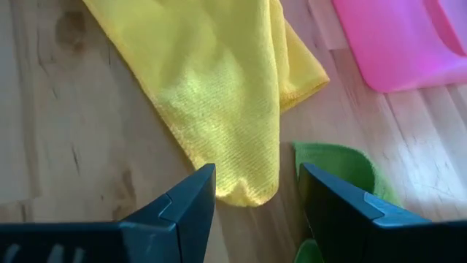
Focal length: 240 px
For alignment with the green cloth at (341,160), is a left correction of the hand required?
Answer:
no
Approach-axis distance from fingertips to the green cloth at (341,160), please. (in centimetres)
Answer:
For the fingertips to be even with the green cloth at (341,160), the arm must advance 5.5 cm.
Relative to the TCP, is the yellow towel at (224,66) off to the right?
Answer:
no
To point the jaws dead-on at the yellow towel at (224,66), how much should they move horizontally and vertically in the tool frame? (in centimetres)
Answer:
The sideways and vertical offset from the gripper's axis to the yellow towel at (224,66) is 1.9 cm left and 4.1 cm up.
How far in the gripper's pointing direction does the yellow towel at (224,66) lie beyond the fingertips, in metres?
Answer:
In the gripper's forward direction, the gap from the tips to the yellow towel at (224,66) measures 0.067 m.
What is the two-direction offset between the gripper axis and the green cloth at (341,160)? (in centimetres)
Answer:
The sideways and vertical offset from the gripper's axis to the green cloth at (341,160) is 6.4 cm right and 2.2 cm down.
